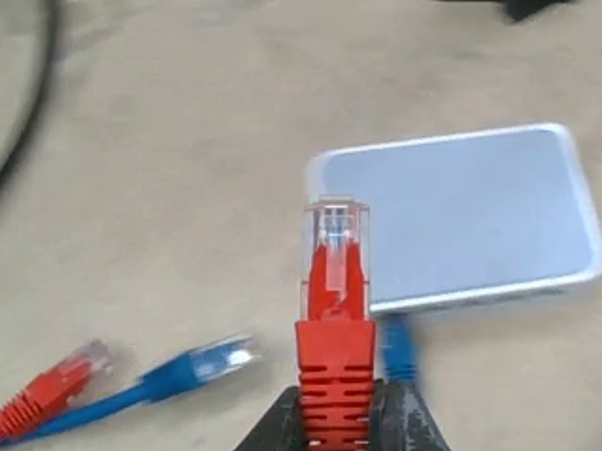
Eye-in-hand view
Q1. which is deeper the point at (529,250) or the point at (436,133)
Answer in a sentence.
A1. The point at (436,133), it's more distant.

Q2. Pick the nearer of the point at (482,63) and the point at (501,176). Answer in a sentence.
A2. The closer one is the point at (501,176).

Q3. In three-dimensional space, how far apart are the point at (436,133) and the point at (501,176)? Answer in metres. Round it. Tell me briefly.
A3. Somewhere around 0.05 m.

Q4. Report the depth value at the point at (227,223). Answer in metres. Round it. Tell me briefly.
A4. About 0.34 m.

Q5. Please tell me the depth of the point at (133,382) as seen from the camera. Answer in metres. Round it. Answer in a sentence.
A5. I'd say 0.31 m.

